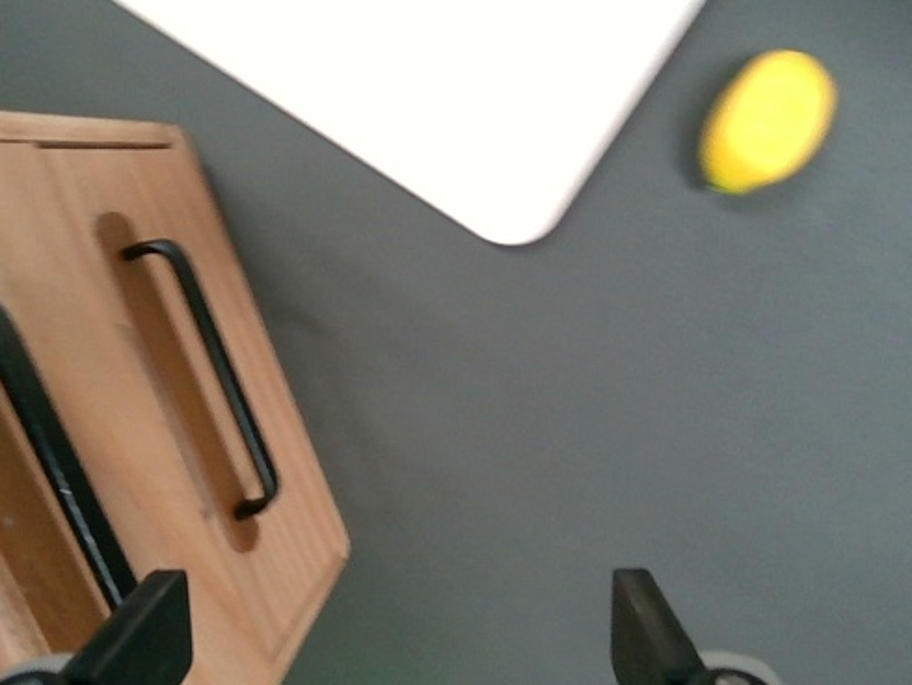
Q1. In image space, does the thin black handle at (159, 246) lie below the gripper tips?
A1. No

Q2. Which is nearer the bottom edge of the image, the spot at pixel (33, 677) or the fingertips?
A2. The spot at pixel (33, 677)

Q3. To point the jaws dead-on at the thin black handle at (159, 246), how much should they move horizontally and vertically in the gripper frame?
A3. Left by 14.5 cm / up by 7.1 cm

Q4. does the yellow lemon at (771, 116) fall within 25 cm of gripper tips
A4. No

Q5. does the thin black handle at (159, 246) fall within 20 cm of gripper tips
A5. No

